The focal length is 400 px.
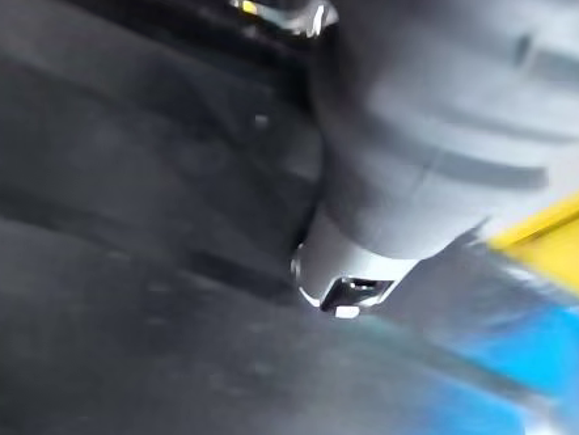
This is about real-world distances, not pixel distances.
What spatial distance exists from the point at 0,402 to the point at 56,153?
70mm

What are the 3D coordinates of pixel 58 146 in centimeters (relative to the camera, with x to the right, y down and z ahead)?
(-6.2, -1.9, 12.0)

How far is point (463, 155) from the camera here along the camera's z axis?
60 millimetres

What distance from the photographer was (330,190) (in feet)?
0.306

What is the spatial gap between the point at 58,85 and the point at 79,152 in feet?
0.064

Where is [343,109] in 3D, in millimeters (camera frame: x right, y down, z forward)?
(9, -17, 64)

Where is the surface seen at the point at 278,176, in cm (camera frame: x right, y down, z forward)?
(-0.3, -1.2, 11.7)

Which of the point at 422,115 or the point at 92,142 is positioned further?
the point at 92,142

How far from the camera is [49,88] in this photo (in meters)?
0.122

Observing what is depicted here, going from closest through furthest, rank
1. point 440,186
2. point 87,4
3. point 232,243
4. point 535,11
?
point 535,11
point 440,186
point 87,4
point 232,243

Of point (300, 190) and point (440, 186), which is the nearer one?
point (440, 186)

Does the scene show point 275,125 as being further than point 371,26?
Yes

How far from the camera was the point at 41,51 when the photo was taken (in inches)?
4.74

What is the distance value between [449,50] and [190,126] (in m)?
0.100

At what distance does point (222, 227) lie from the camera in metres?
0.141

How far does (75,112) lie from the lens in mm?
126

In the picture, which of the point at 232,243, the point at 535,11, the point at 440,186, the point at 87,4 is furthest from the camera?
the point at 232,243

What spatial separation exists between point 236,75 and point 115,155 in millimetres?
55

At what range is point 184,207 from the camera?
14.0 centimetres

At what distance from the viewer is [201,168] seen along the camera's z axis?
0.478ft

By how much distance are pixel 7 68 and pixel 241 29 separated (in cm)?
6.7

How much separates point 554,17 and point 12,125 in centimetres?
12.4

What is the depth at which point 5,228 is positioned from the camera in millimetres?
115
